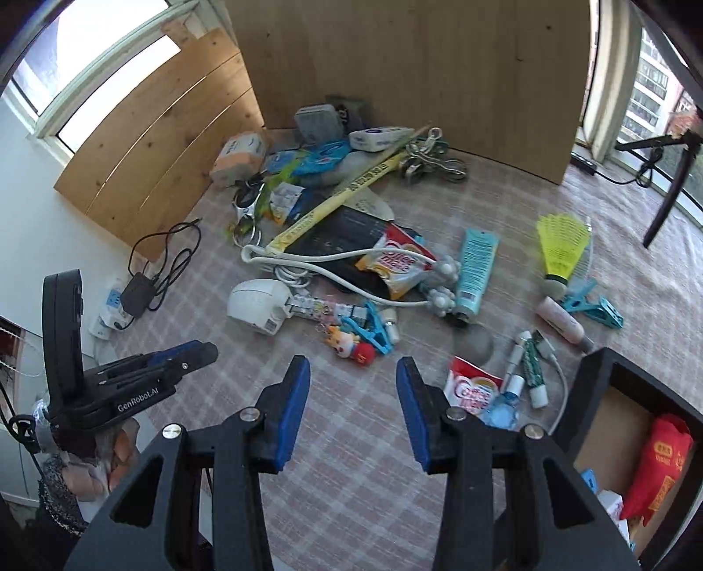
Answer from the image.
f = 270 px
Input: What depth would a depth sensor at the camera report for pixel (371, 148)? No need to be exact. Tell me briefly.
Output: Estimated at 31 cm.
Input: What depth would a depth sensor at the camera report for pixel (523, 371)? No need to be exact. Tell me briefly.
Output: Estimated at 20 cm.
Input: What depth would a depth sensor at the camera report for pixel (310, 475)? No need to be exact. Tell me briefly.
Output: Estimated at 22 cm.
